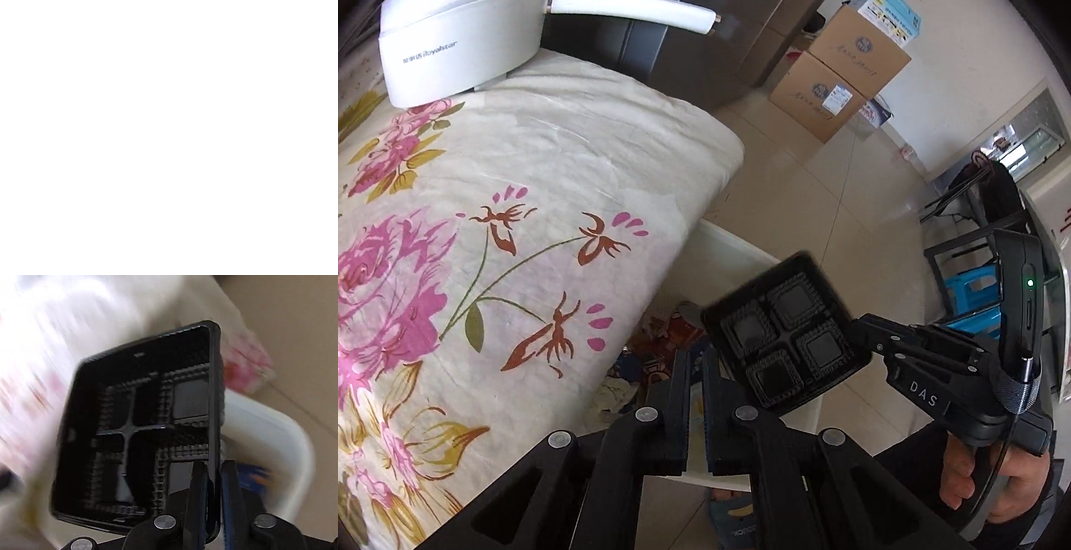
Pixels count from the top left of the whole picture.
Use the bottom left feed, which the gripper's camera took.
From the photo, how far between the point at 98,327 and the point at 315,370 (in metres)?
0.427

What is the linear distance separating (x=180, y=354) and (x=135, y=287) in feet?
0.504

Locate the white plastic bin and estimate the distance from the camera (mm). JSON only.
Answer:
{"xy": [298, 453], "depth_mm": 209}

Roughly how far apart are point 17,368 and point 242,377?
0.308 m

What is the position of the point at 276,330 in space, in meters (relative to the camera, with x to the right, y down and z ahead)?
(0.229, -0.176, 0.525)

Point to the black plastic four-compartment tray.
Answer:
(139,427)

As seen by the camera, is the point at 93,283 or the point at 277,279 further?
the point at 277,279

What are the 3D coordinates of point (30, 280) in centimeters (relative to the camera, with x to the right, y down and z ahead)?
(-22.1, -19.4, 33.9)

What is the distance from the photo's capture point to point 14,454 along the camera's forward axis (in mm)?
224

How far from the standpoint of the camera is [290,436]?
0.211 metres

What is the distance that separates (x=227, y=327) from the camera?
310 mm

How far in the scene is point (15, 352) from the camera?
11.08 inches

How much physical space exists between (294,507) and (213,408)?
0.466 ft

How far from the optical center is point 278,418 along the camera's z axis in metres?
0.215

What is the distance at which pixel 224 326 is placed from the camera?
12.05 inches

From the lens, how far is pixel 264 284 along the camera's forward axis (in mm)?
575

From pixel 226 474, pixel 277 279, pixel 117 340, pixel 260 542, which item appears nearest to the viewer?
pixel 260 542

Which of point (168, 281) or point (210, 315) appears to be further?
point (210, 315)

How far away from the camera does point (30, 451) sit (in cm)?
21.8
